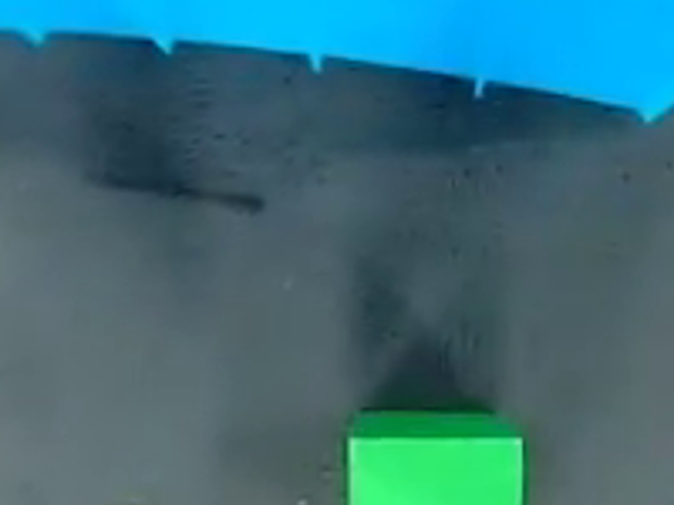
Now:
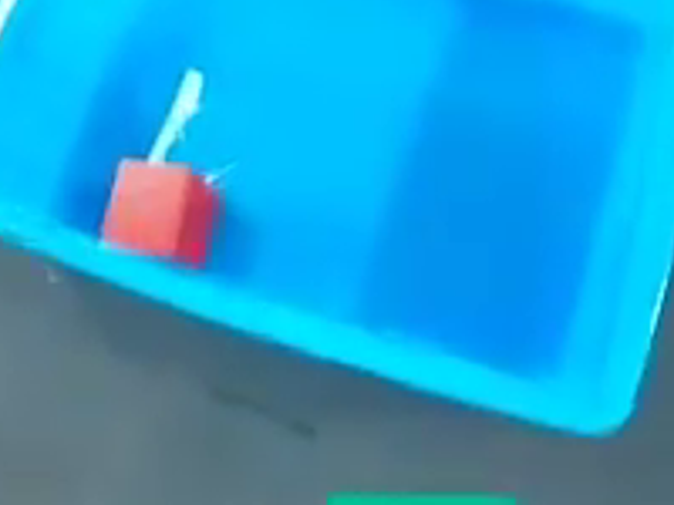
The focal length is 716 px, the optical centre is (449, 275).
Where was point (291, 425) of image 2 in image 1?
[215, 200]
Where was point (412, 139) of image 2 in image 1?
out of view
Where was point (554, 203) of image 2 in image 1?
out of view
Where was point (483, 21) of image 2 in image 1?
out of view
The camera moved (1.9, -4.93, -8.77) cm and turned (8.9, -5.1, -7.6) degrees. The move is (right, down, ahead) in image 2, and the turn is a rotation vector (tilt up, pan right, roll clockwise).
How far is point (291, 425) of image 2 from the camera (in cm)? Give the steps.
In image 1: (215, 200)
Lens distortion: too large to triangulate
Estimated depth ≈ 23.3 cm
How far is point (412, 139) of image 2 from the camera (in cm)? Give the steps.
In image 1: out of view, so can't triangulate
Estimated depth ≈ 25.2 cm
